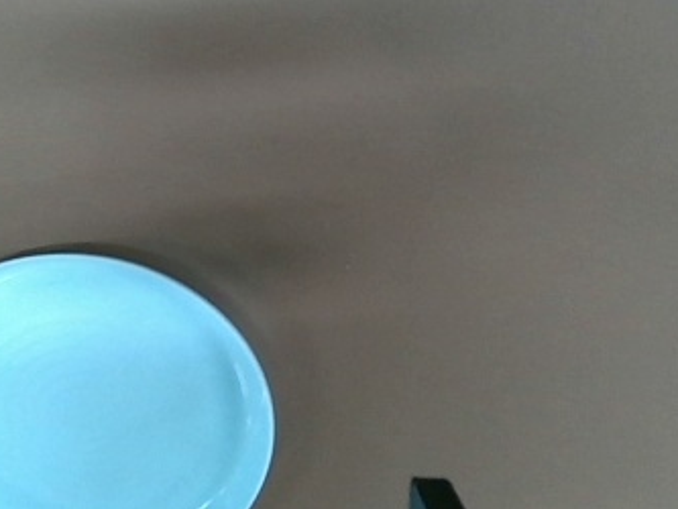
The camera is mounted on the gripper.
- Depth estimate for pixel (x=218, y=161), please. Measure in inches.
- Roughly 13.2 inches
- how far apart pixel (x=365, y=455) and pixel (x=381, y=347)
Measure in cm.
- Roughly 6.2 centimeters
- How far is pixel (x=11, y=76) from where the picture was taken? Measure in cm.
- Roughly 30.9 centimeters
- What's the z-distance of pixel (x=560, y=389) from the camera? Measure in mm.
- Roughly 406 millimeters
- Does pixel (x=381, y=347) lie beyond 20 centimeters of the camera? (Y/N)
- Y
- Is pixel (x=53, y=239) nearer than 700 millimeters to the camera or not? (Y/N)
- Y
